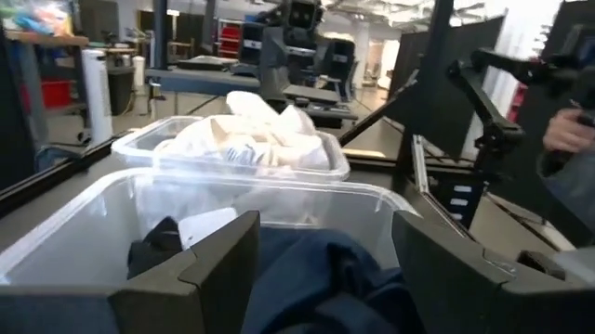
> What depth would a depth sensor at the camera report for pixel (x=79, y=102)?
~3.008 m
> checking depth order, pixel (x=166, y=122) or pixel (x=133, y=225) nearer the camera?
pixel (x=133, y=225)
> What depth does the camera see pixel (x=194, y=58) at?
~1.321 m
